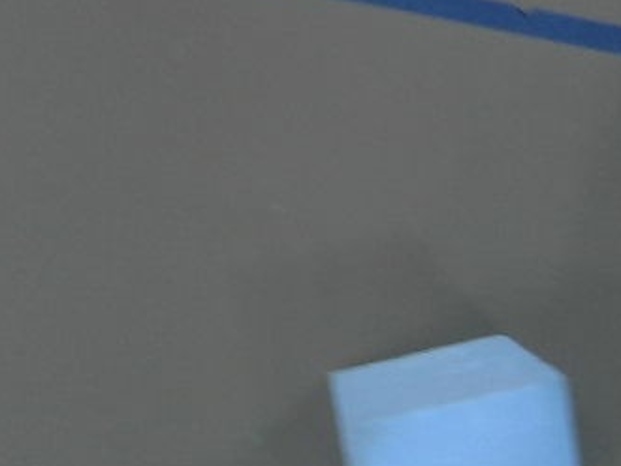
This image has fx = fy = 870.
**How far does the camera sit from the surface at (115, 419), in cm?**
Around 31.5 centimetres.

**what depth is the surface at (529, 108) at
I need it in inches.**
Around 12.5 inches.

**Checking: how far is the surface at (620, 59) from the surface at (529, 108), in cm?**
Around 3.8 centimetres.

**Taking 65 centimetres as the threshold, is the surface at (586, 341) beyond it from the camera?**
No.

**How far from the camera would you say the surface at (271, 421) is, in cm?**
Around 32.0 centimetres.

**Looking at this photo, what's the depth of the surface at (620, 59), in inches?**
Around 12.6 inches.

